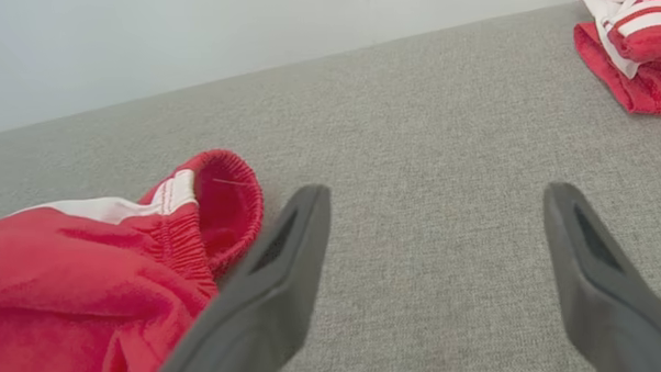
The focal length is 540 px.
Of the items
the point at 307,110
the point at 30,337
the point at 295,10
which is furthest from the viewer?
the point at 295,10

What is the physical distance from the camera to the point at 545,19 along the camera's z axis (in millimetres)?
354

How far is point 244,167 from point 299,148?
0.185ft

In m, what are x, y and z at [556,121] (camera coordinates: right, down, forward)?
(0.109, -0.031, 0.247)

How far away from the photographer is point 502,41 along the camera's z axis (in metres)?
0.34

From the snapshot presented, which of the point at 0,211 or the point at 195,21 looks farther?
the point at 195,21

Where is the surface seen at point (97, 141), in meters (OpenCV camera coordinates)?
(-0.161, -0.033, 0.423)

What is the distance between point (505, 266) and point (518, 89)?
0.12 m

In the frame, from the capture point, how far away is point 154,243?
0.22 m

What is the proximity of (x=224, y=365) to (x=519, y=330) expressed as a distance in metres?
0.13

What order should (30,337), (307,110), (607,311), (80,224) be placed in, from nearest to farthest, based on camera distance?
1. (607,311)
2. (30,337)
3. (80,224)
4. (307,110)

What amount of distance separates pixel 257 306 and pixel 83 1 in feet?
2.06

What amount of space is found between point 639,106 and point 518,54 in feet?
0.34

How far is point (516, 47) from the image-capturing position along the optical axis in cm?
32.3

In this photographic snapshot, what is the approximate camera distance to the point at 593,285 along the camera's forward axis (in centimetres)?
7.2

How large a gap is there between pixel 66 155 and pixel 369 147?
9.35 inches

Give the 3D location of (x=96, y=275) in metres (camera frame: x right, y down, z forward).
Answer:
(-0.070, 0.027, 0.188)

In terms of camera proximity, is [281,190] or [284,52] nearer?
[281,190]

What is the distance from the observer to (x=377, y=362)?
19.2 centimetres

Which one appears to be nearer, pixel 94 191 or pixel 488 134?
pixel 488 134

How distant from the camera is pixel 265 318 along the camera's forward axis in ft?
0.28

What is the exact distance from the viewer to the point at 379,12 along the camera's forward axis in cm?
55.2

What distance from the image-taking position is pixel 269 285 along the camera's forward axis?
87mm
